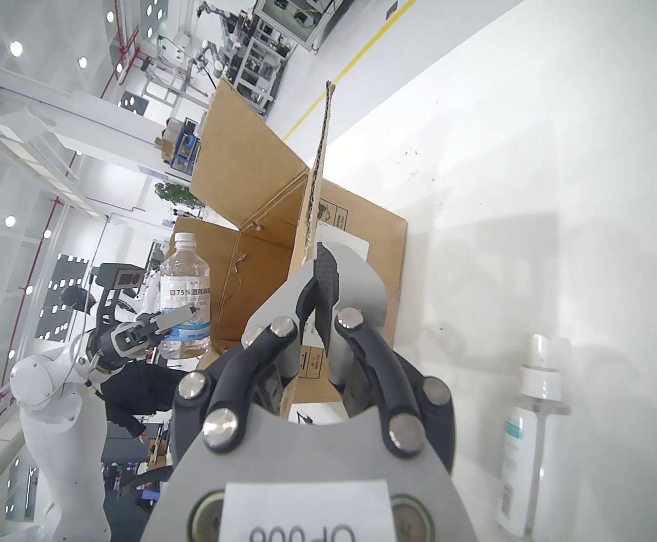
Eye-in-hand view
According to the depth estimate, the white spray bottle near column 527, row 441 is 147 millimetres from the camera.
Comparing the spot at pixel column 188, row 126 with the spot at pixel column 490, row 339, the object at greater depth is the spot at pixel column 188, row 126.
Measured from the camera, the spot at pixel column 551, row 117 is 213 millimetres away.
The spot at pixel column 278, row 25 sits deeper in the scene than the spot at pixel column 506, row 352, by 2652 millimetres.
